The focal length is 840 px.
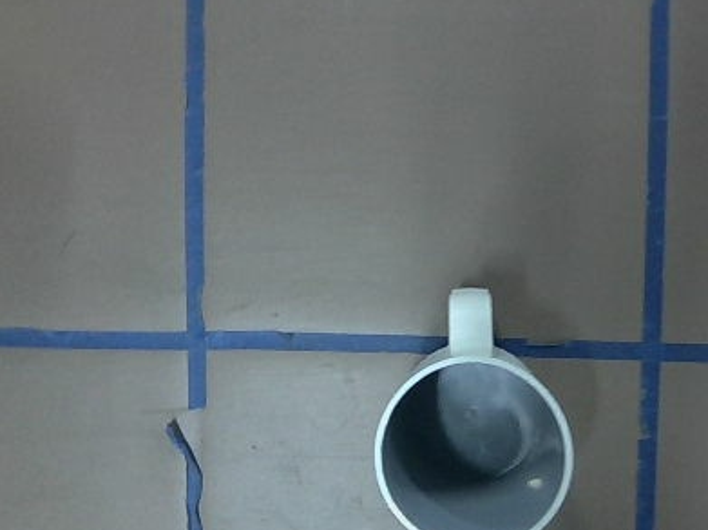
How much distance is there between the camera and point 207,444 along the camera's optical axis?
45.7cm

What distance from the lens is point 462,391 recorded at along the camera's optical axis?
437 mm

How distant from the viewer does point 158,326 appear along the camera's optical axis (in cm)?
45.9

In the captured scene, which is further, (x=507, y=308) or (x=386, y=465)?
(x=507, y=308)

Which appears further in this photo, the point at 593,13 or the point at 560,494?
the point at 593,13

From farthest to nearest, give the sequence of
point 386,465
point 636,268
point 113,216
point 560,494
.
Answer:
point 113,216
point 636,268
point 386,465
point 560,494

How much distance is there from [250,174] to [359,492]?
17.9 cm

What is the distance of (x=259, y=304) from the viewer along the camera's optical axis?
45.2 centimetres

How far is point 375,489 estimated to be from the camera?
1.463 feet

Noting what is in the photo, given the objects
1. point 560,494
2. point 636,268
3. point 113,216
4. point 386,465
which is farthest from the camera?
point 113,216

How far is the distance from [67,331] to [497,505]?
246mm

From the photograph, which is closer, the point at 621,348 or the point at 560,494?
the point at 560,494

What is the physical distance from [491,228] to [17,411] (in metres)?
0.28

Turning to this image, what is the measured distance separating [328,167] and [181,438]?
0.17 meters

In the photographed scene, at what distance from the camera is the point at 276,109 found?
0.45 meters

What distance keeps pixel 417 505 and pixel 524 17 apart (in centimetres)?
25.1

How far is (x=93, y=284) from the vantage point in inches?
18.24

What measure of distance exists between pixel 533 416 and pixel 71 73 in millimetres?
303

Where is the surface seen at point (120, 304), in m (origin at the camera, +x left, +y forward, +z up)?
(0.124, 0.461, -0.022)

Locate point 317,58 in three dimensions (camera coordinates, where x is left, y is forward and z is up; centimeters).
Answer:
(1.8, 44.7, 10.7)

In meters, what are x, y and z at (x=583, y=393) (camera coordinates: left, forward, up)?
(-0.121, 0.431, -0.068)

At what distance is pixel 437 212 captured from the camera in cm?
44.0

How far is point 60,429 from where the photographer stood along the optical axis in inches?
18.36
